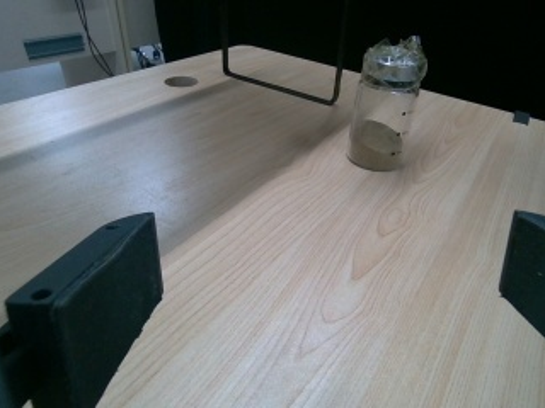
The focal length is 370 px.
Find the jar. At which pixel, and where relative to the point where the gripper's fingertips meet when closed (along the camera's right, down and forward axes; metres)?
(384,106), offset (0.123, -0.129, 0.340)

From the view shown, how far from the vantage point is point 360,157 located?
1.614ft

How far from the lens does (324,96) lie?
0.716 metres

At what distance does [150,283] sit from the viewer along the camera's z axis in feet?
0.301

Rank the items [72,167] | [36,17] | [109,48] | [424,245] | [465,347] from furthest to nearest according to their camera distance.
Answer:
[109,48] → [36,17] → [72,167] → [424,245] → [465,347]

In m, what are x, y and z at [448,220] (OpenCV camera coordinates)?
(0.199, 0.018, 0.408)

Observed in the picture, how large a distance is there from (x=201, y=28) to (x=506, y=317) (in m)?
1.506

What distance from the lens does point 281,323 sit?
28.7 centimetres

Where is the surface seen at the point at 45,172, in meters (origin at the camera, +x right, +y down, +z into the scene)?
(-0.267, -0.037, 0.447)

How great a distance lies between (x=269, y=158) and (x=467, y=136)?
1.141 ft

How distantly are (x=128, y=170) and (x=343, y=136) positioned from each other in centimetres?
31.4

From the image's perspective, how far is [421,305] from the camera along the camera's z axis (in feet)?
1.010

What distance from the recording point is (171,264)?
0.334 metres

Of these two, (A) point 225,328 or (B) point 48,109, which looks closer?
(A) point 225,328

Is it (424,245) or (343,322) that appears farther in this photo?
(424,245)

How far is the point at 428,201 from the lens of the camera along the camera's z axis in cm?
43.8

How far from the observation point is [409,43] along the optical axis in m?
0.449

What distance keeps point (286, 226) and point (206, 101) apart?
1.212 feet
